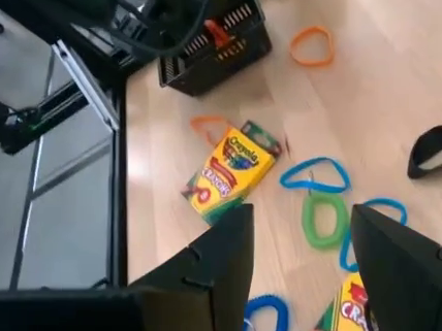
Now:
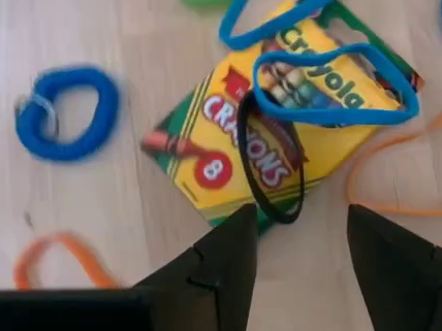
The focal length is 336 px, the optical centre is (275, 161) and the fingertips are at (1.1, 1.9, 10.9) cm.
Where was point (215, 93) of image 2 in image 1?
[346, 300]
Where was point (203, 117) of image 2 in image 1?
[343, 316]
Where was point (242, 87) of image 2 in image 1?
[361, 293]
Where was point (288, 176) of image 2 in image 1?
out of view
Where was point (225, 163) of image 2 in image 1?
out of view
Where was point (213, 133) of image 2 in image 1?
[351, 326]
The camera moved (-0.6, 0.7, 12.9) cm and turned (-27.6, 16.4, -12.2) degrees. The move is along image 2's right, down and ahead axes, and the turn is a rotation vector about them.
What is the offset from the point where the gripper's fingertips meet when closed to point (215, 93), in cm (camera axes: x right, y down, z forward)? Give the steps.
Match in image 1: (346, 300)
Lens distortion: small
Corrected for the turn = (346, 300) rotated by (27.6, -16.4, 12.2) degrees = (234, 131)
Shift in y = 131 - 93 = 38 px
Pixels from centre = 131 - 161 = -30 px
Depth = (focal length × move down - pixels from centre × move ahead) / shift = (336 × 0.7 - (-30) × 12.9) / 38 = (235.2 - (-387)) / 38 = 622.2 / 38 = 16.4 cm
Right of the camera = (x - centre x) × depth / focal length = (215 - 275) × 16.4 / 336 = -2.9 cm
Down from the camera = (y - centre y) × depth / focal length = (93 - 161) × 16.4 / 336 = -3.3 cm
From the fingertips = (right, down, depth) - fingertips = (-2.9, -3.3, 16.4) - (1.1, 1.9, 10.9) = (-4.0, -5.2, 5.5) cm
Between the fingers? no
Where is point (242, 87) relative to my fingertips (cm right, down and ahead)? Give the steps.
Match in image 1: (361, 293)
Lens distortion: small
Corrected for the turn = (361, 293) rotated by (27.6, -16.4, 12.2) degrees = (249, 128)
Shift in y = 128 - 87 = 41 px
Pixels from centre = 128 - 161 = -33 px
Depth = (focal length × move down - pixels from centre × move ahead) / shift = (336 × 0.7 - (-33) × 12.9) / 41 = (235.2 - (-425.7)) / 41 = 660.9 / 41 = 16.1 cm
Right of the camera = (x - centre x) × depth / focal length = (242 - 275) × 16.1 / 336 = -1.6 cm
Down from the camera = (y - centre y) × depth / focal length = (87 - 161) × 16.1 / 336 = -3.5 cm
From the fingertips = (right, down, depth) - fingertips = (-1.6, -3.5, 16.1) - (1.1, 1.9, 10.9) = (-2.7, -5.4, 5.2) cm
Between the fingers? no
